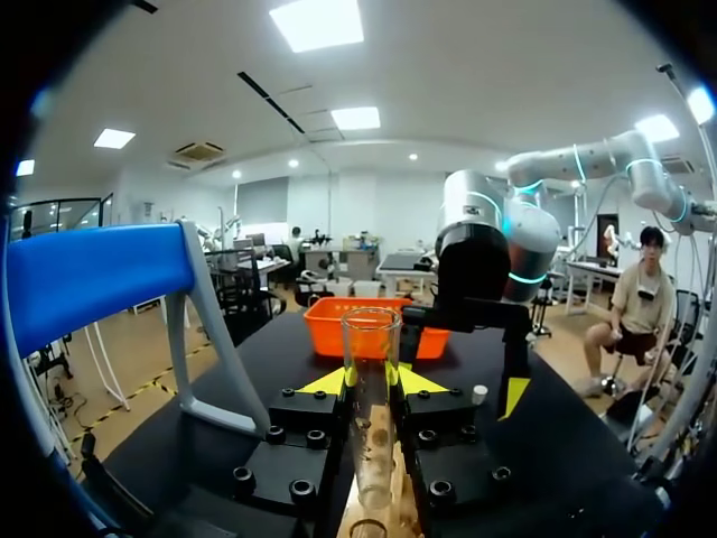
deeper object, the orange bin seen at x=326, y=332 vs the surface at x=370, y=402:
the orange bin seen at x=326, y=332
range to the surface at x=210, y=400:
283 millimetres
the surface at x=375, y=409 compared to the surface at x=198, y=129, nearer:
the surface at x=375, y=409
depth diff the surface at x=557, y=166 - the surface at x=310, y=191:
-4604 millimetres
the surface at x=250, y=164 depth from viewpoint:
3839 millimetres
